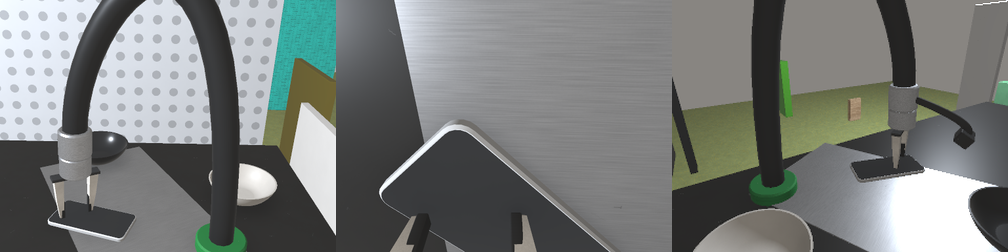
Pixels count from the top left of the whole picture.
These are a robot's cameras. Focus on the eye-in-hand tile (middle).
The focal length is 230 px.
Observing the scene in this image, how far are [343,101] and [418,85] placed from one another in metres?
0.041

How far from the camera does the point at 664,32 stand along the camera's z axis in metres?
0.087

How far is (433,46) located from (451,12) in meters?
0.015

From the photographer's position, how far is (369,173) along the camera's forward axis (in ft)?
0.442

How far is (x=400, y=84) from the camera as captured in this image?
0.345ft

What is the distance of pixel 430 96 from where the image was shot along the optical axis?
10.6cm

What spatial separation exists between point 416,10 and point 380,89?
0.041 m

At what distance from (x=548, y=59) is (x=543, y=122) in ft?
0.097

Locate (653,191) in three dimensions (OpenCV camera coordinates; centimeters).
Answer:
(8.3, 3.6, 12.8)

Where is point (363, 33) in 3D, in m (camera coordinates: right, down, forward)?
(-0.058, -0.038, 0.095)

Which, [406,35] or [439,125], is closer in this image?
[406,35]

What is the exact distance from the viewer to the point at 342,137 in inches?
4.81

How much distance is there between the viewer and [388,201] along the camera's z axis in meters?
0.131

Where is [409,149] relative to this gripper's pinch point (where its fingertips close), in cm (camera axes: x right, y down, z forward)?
(-3.2, -3.9, -0.4)

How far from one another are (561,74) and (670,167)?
0.078m

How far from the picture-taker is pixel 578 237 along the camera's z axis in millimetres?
138

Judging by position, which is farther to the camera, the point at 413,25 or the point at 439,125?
the point at 439,125

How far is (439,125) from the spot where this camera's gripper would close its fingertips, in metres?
0.055

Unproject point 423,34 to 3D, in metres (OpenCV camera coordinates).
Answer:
(-0.032, -0.036, 0.092)

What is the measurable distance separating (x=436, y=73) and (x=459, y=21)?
24mm

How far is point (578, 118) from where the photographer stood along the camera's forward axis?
107 millimetres

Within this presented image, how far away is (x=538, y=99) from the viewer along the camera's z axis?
0.103 metres

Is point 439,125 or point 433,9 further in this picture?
point 439,125
